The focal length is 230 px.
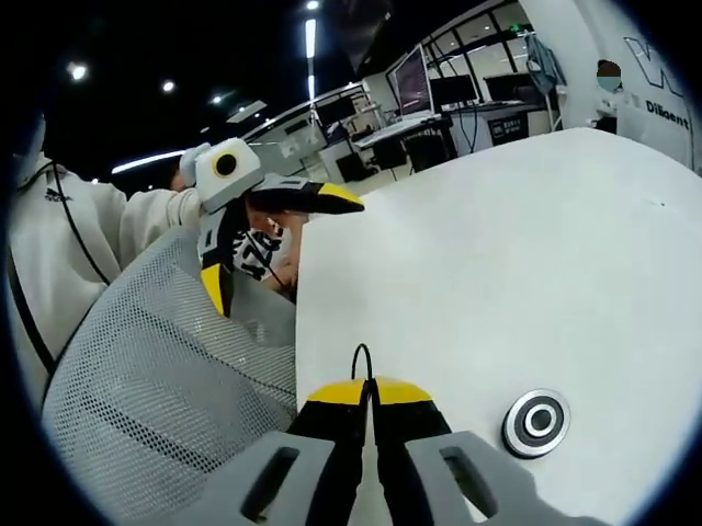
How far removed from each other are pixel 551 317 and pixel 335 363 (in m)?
0.19

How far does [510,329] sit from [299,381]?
0.19m

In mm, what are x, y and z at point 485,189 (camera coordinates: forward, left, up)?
(338, -211, 138)

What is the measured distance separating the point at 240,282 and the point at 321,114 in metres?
3.86

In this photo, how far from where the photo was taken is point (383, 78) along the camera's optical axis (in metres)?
3.89

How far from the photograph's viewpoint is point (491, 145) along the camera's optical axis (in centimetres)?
160.6

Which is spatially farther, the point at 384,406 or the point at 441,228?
the point at 441,228

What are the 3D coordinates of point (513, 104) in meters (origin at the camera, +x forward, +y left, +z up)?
(1.380, -1.411, 1.530)

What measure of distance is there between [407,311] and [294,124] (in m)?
5.73

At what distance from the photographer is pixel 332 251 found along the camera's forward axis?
1.212 ft

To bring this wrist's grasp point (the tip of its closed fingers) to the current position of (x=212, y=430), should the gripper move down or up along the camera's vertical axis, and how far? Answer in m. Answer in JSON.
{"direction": "down", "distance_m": 0.062}

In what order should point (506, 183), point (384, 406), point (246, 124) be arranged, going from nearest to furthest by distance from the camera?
1. point (384, 406)
2. point (506, 183)
3. point (246, 124)

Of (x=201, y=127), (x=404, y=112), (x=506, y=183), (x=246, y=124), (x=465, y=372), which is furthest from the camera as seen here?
(x=246, y=124)

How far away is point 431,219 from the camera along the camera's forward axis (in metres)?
0.33

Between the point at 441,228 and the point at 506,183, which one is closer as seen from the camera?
the point at 441,228

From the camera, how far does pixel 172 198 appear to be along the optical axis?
0.25m

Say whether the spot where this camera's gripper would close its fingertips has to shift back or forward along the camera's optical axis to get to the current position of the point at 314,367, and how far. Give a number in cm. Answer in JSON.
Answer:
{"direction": "forward", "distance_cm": 7.5}

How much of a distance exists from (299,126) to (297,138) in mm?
359

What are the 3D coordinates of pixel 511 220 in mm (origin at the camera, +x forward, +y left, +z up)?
(247, -192, 63)

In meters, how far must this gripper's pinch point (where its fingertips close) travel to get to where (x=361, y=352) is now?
0.07

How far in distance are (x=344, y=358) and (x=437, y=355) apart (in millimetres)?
81

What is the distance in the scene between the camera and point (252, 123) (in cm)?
433.1

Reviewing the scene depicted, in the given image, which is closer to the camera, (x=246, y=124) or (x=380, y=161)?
(x=380, y=161)

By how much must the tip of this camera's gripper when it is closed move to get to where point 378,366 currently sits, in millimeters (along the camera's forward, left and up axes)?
(52, -11, -16)

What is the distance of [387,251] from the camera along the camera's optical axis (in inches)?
12.02

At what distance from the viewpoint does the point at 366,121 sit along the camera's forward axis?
3.75 m

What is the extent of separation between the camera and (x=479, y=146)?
1658 millimetres
